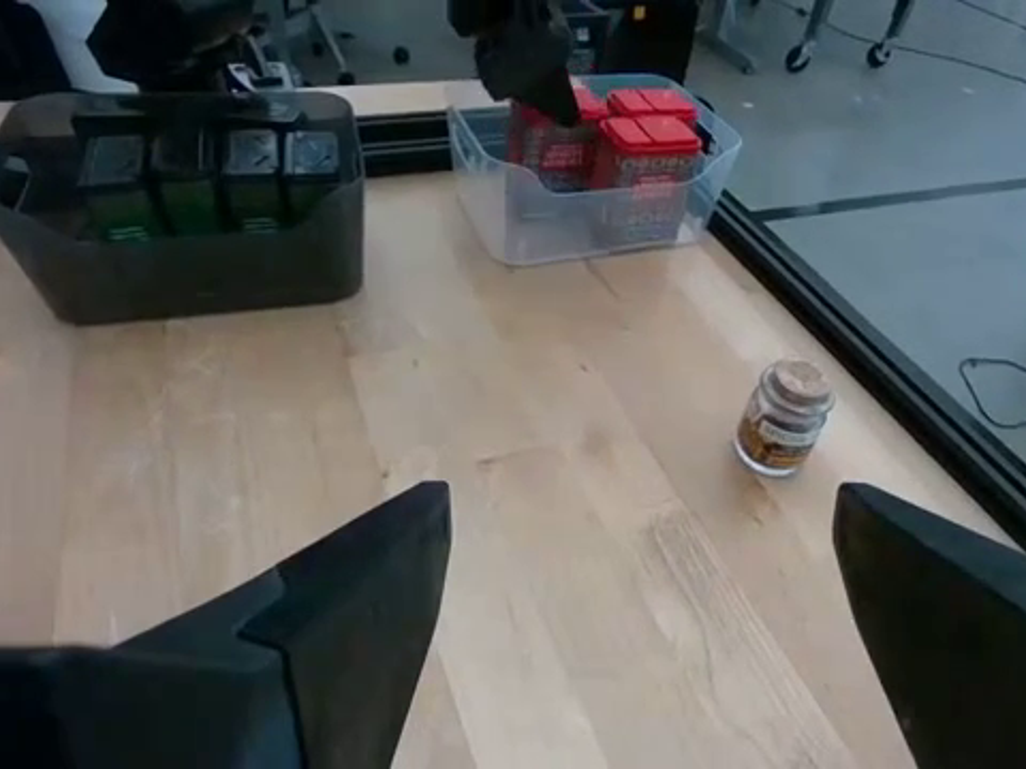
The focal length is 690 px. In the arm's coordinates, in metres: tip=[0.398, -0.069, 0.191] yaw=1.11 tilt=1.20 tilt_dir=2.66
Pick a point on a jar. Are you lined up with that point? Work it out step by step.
Jar: pixel (787, 417)
Where the gripper would land if it went straight down: below the image
Gap right in the image ~ 0.107 m
Gap up in the image ~ 0.185 m
Image right, in the arm's axes = (cos(yaw), sin(yaw)) = (cos(1.11), sin(1.11)) = (0.445, 0.896)
Image up, in the arm's axes = (-sin(yaw), cos(yaw)) = (-0.896, 0.445)
Move = gap right * image right + gap up * image up = 0.107 * (0.445, 0.896) + 0.185 * (-0.896, 0.445) = (-0.118, 0.178) m
Goal = tip + move = (0.398, -0.069) + (-0.118, 0.178) = (0.280, 0.109) m
Distance to move = sqrt((-0.118)**2 + 0.178**2) = 0.214 m
Lined up (within 0.02 m)? 0.214 >= 0.02, so no
